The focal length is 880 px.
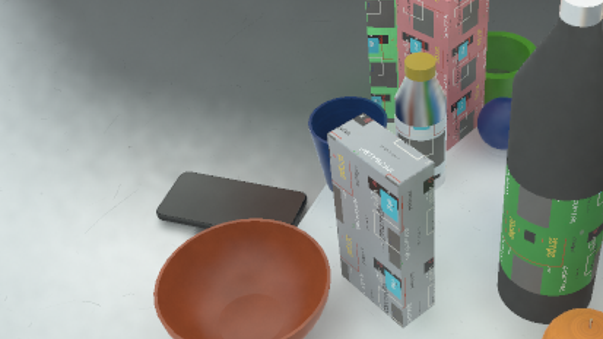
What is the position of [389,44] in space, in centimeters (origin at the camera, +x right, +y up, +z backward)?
(9.3, 13.2, -92.5)

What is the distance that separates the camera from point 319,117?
2.964 ft

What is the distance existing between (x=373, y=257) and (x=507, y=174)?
141mm

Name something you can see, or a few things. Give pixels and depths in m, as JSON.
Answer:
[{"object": "bowl", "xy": [243, 291], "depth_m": 0.829}, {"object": "box", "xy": [384, 216], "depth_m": 0.707}]

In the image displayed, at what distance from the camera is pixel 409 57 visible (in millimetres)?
834

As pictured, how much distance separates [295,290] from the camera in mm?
816

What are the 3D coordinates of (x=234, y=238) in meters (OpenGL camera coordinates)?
(-0.061, -0.065, -0.831)

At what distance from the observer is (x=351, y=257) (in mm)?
799

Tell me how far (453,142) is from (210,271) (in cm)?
30.4

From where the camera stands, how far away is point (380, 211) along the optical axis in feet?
2.32

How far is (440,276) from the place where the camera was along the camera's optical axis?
2.696 feet

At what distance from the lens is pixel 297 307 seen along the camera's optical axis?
0.81 metres

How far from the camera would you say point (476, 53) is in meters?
0.91

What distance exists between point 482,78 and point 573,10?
0.35 m
